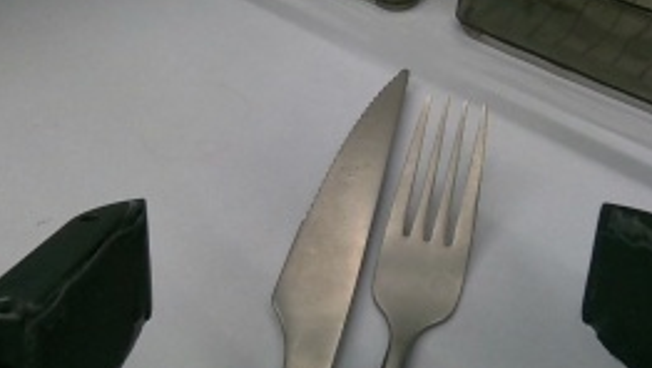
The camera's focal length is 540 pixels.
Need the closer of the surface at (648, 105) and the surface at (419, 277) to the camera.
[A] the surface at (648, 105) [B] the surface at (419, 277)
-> B
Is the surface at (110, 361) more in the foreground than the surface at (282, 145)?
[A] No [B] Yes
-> B
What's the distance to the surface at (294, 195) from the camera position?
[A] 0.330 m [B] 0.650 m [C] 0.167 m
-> C
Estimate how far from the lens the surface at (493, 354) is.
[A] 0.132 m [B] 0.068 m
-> A
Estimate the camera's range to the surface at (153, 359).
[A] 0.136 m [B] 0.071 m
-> A
